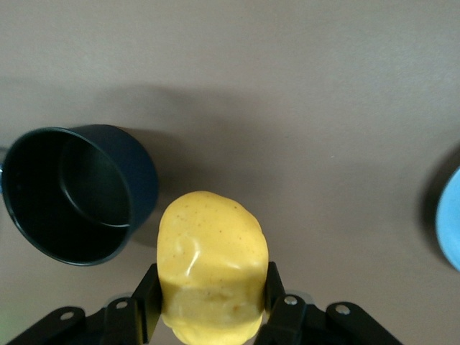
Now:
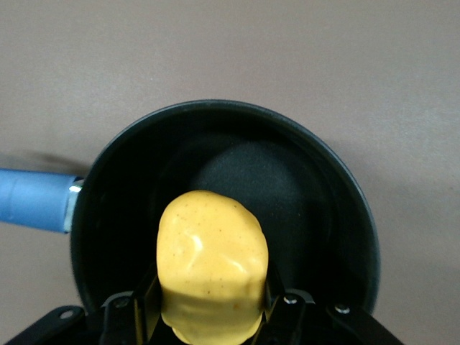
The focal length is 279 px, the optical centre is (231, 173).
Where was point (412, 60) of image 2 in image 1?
[182, 81]
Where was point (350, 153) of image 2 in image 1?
[158, 137]
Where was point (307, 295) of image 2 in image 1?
on the gripper
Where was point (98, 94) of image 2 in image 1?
[17, 107]
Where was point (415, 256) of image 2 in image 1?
hidden
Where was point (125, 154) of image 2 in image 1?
[22, 151]
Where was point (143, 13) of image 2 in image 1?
[31, 55]
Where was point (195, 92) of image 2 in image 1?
[72, 104]
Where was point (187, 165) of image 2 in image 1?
[76, 148]
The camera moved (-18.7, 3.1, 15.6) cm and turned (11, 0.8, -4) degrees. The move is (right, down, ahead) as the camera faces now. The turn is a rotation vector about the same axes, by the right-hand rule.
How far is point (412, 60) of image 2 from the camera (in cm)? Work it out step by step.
Match in image 1: (182, 81)
Lens distortion: small
Without the rotation = (182, 81) rotated by (-11, -0.8, 4) degrees = (185, 134)
Shift in x = 185 - 412 = -227 px
Pixels from centre = 185 - 231 = -46 px
Depth = (focal length · move right - pixels from centre · move ahead) / shift = (279 · (-18.7) - (-46) · 15.6) / (-227) = (-5217.3 - (-717.6)) / (-227) = -4499.7 / (-227) = 19.8 cm
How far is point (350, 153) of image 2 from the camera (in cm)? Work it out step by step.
Match in image 1: (158, 137)
Lens distortion: small
Without the rotation = (158, 137) rotated by (-11, -0.8, 4) degrees = (155, 186)
Shift in x = 155 - 350 = -195 px
Pixels from centre = 155 - 231 = -76 px
Depth = (focal length · move right - pixels from centre · move ahead) / shift = (279 · (-18.7) - (-76) · 15.6) / (-195) = (-5217.3 - (-1185.6)) / (-195) = -4031.7 / (-195) = 20.7 cm
